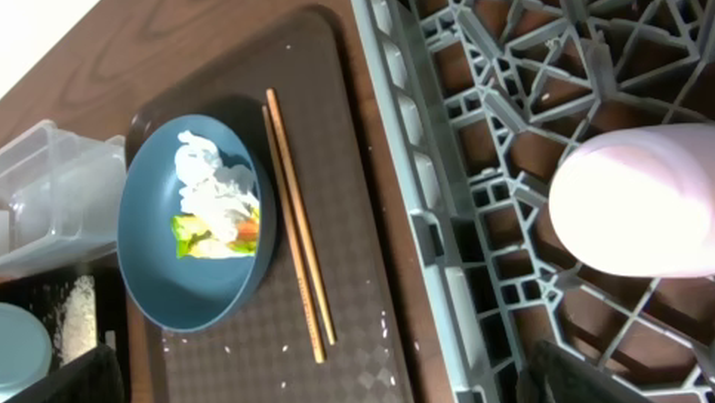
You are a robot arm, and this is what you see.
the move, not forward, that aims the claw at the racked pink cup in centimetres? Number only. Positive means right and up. (12.6, 0.6)
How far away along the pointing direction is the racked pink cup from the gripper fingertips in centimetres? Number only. 8.5
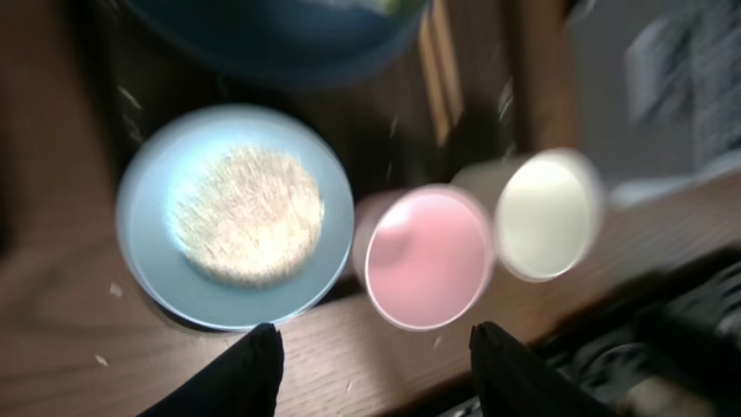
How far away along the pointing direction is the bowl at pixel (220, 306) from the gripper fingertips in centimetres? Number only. 10.2
